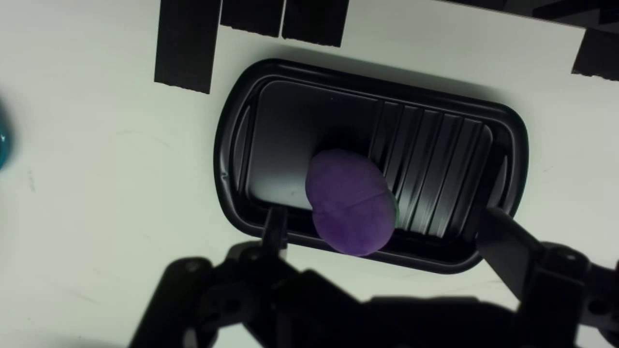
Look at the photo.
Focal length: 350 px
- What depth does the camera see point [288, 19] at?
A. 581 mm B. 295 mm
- B
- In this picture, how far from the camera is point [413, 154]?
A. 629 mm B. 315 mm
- B
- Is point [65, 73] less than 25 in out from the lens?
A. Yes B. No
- A
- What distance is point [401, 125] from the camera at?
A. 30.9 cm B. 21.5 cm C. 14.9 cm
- A
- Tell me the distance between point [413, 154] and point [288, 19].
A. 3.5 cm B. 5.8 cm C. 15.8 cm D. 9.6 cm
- C
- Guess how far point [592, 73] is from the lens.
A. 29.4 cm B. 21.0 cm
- A
